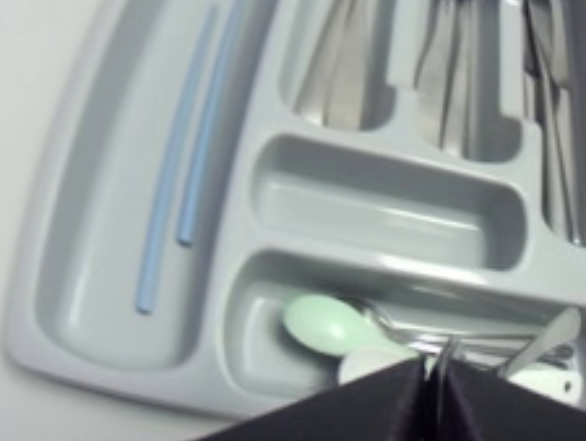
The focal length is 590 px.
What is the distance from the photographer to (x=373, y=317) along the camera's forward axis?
0.258 metres

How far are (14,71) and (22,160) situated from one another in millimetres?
56

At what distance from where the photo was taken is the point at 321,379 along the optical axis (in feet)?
0.853

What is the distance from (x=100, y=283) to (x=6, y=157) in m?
0.086

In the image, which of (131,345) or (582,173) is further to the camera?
(582,173)

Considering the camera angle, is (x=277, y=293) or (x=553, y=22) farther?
(x=553, y=22)

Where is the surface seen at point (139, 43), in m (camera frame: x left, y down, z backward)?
(0.085, -0.092, -0.300)

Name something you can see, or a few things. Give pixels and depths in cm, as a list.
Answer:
- thin blue stick (181, 116): 29.8 cm
- pale green spoon (324, 327): 24.9 cm
- organizer (126, 116): 29.5 cm

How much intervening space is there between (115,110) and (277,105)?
0.089 meters

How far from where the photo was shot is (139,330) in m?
0.259

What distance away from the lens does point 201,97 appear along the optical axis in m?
0.306

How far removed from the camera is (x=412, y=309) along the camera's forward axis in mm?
266

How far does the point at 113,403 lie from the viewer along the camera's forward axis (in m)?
0.247

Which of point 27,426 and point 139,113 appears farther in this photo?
point 139,113

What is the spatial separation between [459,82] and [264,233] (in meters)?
0.163

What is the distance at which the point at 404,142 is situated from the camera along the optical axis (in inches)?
10.27

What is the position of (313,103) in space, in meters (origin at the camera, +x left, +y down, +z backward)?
(-0.010, -0.062, -0.311)

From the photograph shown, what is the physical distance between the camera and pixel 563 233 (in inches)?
11.60
